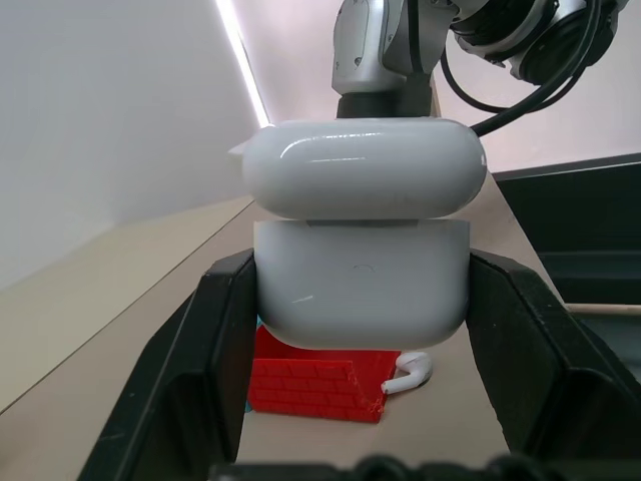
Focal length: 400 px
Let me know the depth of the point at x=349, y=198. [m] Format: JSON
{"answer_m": 0.079}
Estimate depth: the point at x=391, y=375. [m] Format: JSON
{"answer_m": 0.198}
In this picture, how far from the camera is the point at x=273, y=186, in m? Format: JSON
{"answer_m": 0.078}
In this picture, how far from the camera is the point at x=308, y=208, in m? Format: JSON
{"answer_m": 0.081}
